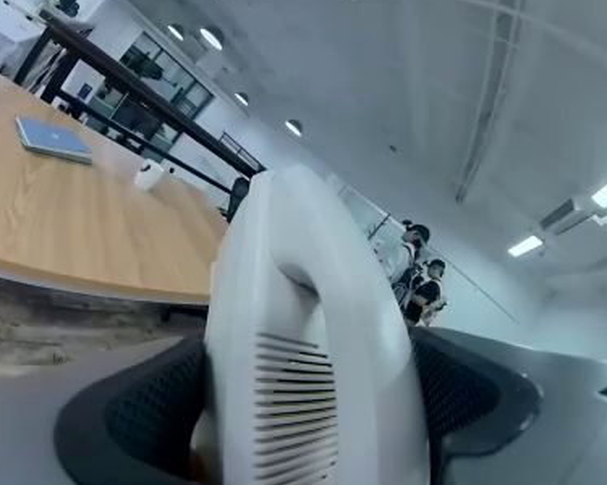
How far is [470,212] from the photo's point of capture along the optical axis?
15.739 feet

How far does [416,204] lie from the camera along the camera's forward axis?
5.166 metres

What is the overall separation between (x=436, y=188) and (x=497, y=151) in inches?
85.41

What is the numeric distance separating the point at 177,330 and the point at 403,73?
3.899 meters

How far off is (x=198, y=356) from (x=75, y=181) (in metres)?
0.674

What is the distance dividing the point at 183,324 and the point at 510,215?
17.610ft

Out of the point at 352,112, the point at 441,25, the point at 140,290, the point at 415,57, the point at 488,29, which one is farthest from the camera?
the point at 352,112

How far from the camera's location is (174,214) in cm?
78.6

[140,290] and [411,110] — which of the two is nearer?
[140,290]

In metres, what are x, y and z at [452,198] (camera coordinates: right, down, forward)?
(3.352, -0.949, 4.942)

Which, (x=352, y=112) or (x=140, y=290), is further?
(x=352, y=112)

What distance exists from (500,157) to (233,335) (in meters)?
4.253

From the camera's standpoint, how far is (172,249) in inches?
24.36

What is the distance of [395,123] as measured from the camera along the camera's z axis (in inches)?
157.64

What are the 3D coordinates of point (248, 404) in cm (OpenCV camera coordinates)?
(-1.6, 4.9, 6.7)

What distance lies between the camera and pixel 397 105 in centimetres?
354.5

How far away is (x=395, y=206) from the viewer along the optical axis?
5.333 meters

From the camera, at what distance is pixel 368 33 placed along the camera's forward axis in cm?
247.6

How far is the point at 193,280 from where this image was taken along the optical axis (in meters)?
0.587

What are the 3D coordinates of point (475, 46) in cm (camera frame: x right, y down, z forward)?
(183.9, -203.3, 178.2)

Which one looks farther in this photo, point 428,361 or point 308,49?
point 308,49

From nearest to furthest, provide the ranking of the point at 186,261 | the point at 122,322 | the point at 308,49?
1. the point at 186,261
2. the point at 122,322
3. the point at 308,49

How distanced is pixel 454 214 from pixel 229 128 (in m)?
6.180
